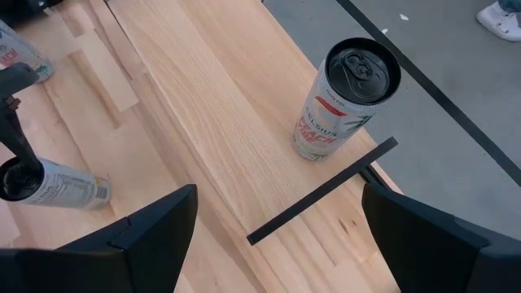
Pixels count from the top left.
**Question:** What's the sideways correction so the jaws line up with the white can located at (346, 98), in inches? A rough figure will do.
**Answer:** It's 2 inches to the right.

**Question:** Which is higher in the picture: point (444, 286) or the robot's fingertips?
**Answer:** In the picture, the robot's fingertips appear higher than point (444, 286).

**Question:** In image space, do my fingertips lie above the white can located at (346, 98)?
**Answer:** No.

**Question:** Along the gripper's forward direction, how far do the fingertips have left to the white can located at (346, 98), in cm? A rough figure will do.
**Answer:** That'd be 8 centimetres.

